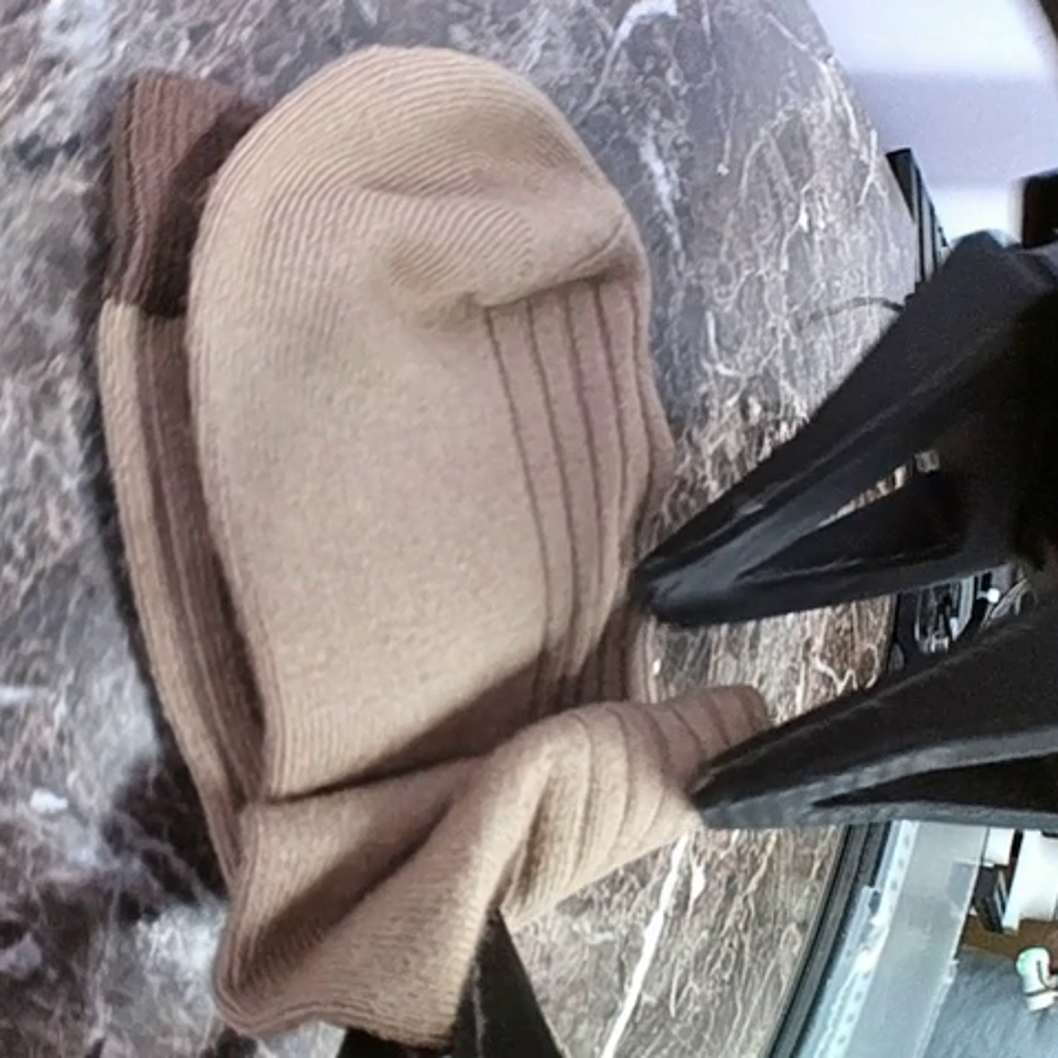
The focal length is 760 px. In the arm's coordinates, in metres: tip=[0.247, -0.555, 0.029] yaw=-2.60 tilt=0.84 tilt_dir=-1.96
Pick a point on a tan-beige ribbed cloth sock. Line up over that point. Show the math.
Tan-beige ribbed cloth sock: at (391, 446)
Spot straight below the gripper: (398, 909)
Gap right in the picture ≈ -0.009 m
Gap up in the picture ≈ 0.064 m
Picture right, in the arm's axes = (cos(yaw), sin(yaw)) = (cos(-2.60), sin(-2.60)) = (-0.857, -0.516)
Picture up, in the arm's axes = (-sin(yaw), cos(yaw)) = (0.516, -0.857)
Move = gap right × picture right + gap up × picture up = -0.009 × (-0.857, -0.516) + 0.064 × (0.516, -0.857) = (0.041, -0.050) m
New position = tip + move = (0.247, -0.555) + (0.041, -0.050) = (0.288, -0.605) m
Distance to move = √(0.041² + (-0.050)²) = 0.065 m
Lined up already (within 0.02 m)? 0.065 ≥ 0.02, so no
